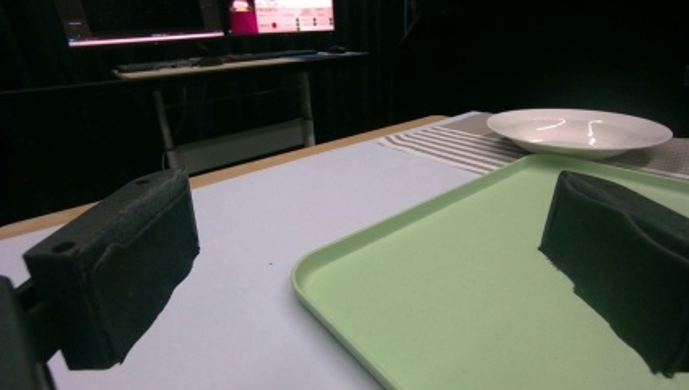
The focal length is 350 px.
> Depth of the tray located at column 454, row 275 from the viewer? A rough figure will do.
26 cm or so.
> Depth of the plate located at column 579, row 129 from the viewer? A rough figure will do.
53 cm or so.
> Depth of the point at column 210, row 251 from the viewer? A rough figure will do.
31 cm or so.
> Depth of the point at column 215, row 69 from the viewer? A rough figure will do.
121 cm or so.
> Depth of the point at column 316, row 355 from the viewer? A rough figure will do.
20 cm or so.
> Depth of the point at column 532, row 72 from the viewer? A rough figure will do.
84 cm or so.
